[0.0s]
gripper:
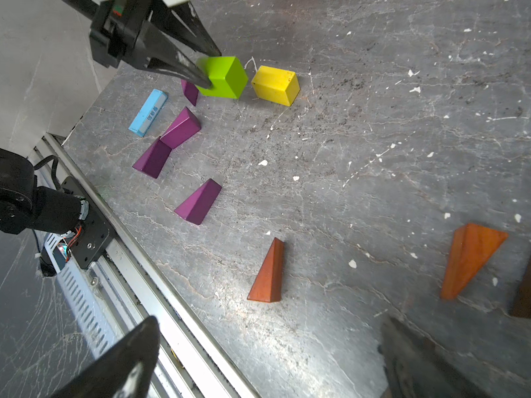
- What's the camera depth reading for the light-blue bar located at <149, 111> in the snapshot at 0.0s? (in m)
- 0.410 m.
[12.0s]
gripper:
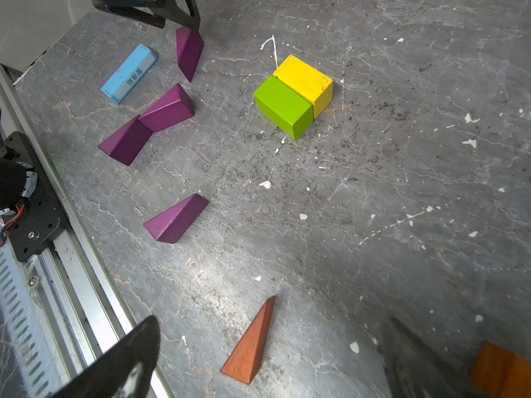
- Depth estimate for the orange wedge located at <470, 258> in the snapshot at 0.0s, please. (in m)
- 0.165 m.
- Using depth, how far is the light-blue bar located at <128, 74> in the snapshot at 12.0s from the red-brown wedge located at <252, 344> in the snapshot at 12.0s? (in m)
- 0.356 m.
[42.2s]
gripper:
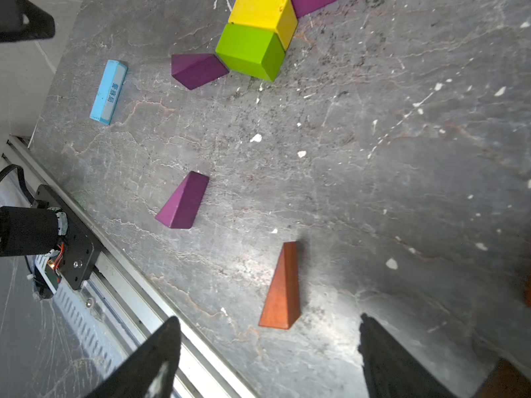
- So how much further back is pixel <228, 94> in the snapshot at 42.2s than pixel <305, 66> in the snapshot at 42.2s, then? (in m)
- 0.037 m.
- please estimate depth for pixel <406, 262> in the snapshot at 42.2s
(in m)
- 0.160 m.
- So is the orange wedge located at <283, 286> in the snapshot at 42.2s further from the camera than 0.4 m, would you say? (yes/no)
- No.
